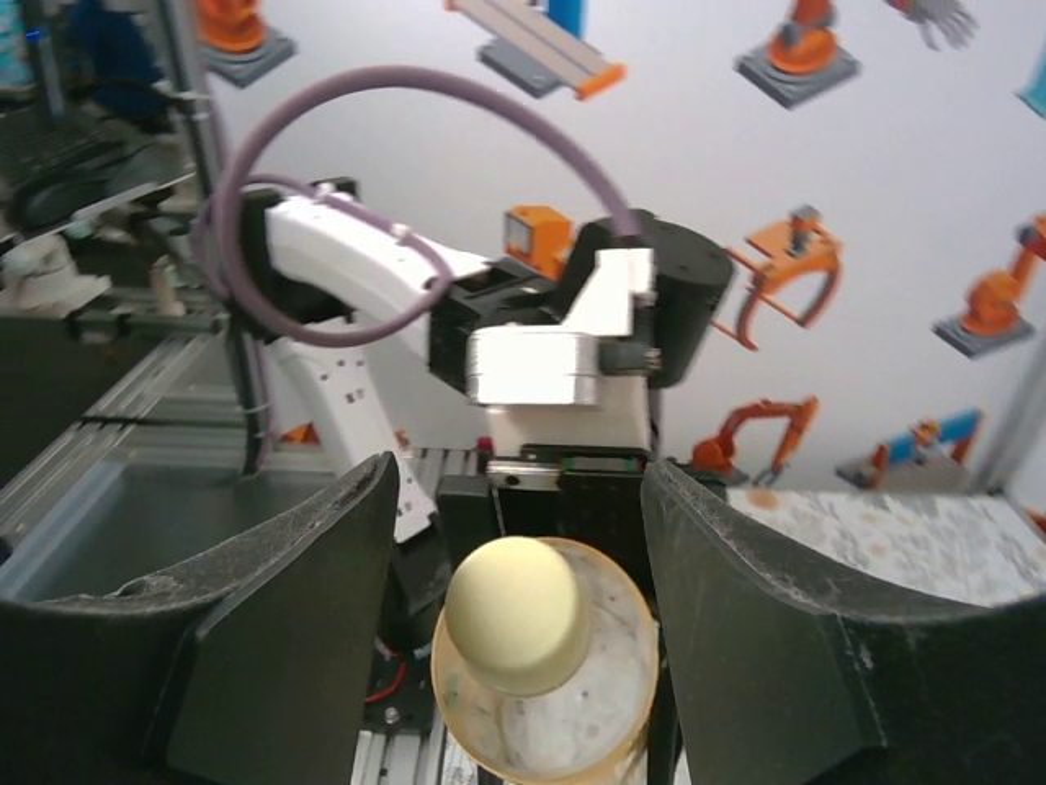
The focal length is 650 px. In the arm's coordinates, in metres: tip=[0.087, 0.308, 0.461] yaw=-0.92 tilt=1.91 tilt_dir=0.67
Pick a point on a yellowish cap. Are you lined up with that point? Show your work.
Yellowish cap: pixel (515, 614)
Spot straight below the gripper: below the picture
Offset right in the picture ≈ 0.000 m
Offset up in the picture ≈ -0.028 m, ignoring height (the point only appears above the landing spot because of the viewpoint)
Picture right, in the arm's axes = (cos(yaw), sin(yaw)) = (cos(-0.92), sin(-0.92)) = (0.606, -0.796)
Picture up, in the arm's axes = (-sin(yaw), cos(yaw)) = (0.796, 0.606)
Move = offset right × picture right + offset up × picture up = 0.000 × (0.606, -0.796) + (-0.028) × (0.796, 0.606) = (-0.022, -0.017) m
Target = tip + move = (0.087, 0.308) + (-0.022, -0.017) = (0.065, 0.291) m
Length of the move = √((-0.022)² + (-0.017)²) = 0.028 m
Lined up (within 0.02 m)? 0.028 ≥ 0.02, so no
